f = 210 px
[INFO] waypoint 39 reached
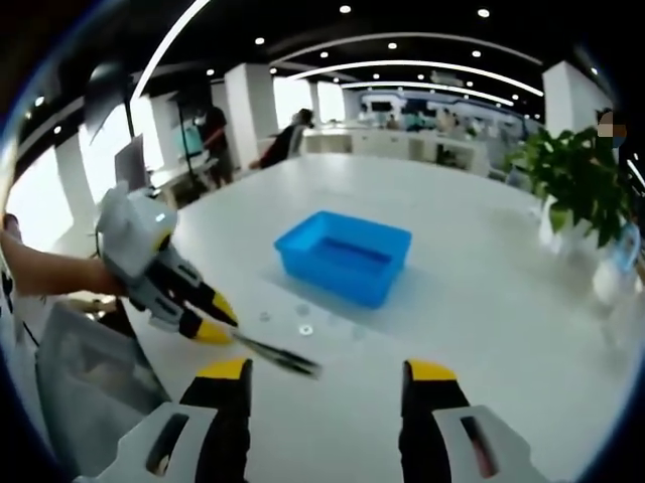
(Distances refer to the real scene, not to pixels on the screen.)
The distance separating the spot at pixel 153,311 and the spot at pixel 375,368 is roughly 9 inches.
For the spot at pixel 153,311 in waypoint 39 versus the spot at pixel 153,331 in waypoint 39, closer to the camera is the spot at pixel 153,311 in waypoint 39.
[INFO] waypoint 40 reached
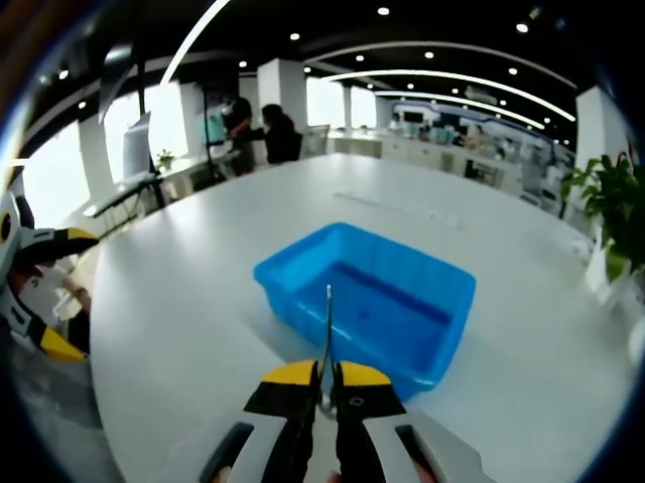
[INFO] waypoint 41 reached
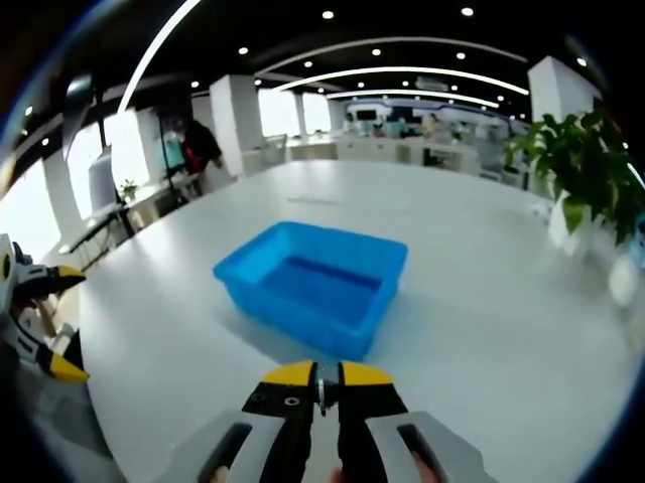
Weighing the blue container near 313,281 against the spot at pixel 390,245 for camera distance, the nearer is the spot at pixel 390,245.
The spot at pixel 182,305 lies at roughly 9 inches from the camera.
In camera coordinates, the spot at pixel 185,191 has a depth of 65 inches.
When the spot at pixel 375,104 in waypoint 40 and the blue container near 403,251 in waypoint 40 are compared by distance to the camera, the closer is the blue container near 403,251 in waypoint 40.
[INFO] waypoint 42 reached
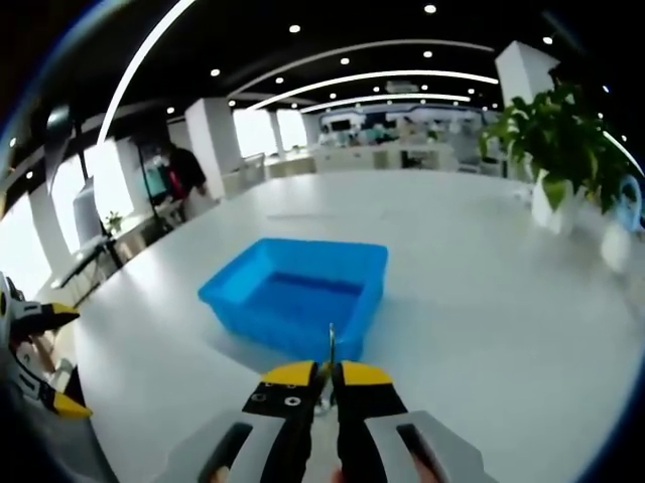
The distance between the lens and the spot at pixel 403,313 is 8 inches.
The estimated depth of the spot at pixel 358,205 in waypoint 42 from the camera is 19 inches.
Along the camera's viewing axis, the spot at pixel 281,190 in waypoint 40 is 22 inches out.
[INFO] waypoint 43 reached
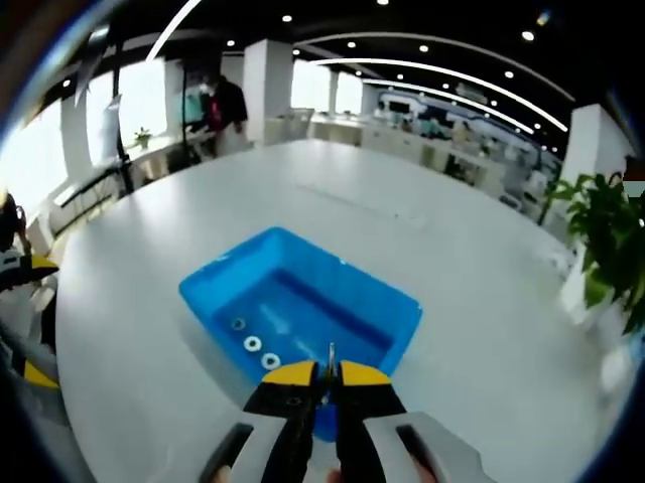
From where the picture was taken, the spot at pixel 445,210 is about 17 inches away.
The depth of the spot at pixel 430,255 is 12 inches.
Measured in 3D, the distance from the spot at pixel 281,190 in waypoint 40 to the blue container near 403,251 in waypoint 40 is 17 inches.
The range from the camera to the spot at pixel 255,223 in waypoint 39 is 19 inches.
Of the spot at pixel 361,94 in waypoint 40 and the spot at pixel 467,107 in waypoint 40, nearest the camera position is the spot at pixel 467,107 in waypoint 40.
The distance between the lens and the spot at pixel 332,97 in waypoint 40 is 143 inches.
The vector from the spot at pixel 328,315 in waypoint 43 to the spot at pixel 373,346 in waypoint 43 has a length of 2 inches.
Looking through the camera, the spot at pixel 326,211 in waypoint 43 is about 15 inches away.
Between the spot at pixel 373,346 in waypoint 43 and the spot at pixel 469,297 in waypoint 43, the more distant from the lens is the spot at pixel 469,297 in waypoint 43.
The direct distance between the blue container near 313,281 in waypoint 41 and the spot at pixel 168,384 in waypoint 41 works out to 8 inches.
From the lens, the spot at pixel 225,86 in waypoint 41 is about 87 inches away.
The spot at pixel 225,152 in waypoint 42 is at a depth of 116 inches.
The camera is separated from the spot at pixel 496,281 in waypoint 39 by 10 inches.
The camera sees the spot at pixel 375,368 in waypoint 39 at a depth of 8 inches.
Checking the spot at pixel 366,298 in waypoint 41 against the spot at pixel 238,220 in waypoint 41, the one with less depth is the spot at pixel 366,298 in waypoint 41.
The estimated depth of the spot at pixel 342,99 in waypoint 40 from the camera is 148 inches.
